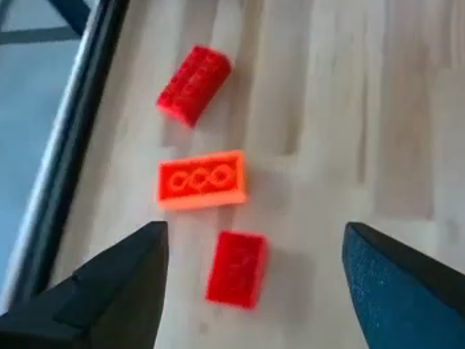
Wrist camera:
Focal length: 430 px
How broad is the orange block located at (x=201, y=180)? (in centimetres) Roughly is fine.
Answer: 4 cm
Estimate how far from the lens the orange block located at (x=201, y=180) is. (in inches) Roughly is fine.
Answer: That's 12 in.
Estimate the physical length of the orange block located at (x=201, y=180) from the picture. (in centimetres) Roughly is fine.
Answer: 7 cm, roughly.
